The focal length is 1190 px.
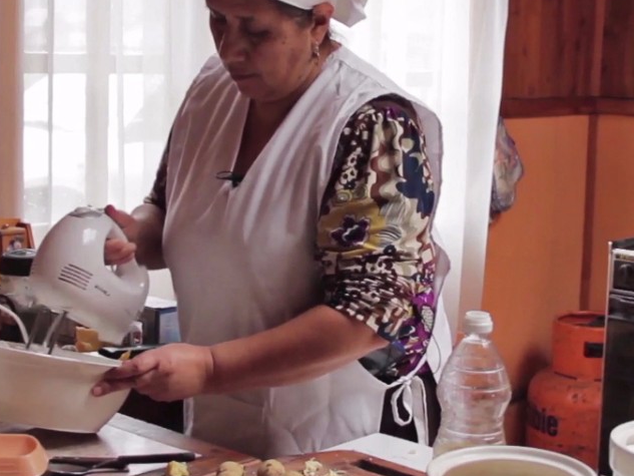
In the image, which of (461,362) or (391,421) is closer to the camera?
(391,421)

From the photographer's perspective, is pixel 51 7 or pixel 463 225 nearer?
pixel 51 7

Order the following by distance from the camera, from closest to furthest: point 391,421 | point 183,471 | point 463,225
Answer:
point 183,471
point 391,421
point 463,225

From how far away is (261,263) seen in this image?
169 centimetres

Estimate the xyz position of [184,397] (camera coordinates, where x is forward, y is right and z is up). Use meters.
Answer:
(1.57, -0.17, -0.21)

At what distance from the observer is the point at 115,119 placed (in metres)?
2.60

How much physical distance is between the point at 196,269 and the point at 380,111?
37 centimetres

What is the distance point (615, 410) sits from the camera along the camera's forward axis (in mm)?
3344

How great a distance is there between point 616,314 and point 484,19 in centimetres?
97

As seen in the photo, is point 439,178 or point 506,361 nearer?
point 439,178

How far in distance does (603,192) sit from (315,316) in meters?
2.92

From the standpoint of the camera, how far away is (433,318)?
1.69 meters

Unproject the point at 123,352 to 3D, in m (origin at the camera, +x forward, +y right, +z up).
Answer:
(2.15, -0.35, -0.20)

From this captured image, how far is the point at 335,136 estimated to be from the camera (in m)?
1.64

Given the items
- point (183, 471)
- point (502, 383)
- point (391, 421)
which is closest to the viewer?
point (183, 471)

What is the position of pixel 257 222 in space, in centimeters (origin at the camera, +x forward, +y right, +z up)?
(169, -8, 2)

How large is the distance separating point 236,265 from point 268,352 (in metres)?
0.19

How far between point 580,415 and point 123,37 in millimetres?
1928

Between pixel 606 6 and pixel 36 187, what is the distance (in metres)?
2.49

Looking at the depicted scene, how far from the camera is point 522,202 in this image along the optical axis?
405cm

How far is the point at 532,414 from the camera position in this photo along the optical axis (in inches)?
152

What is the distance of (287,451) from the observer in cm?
176

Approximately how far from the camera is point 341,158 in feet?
5.37
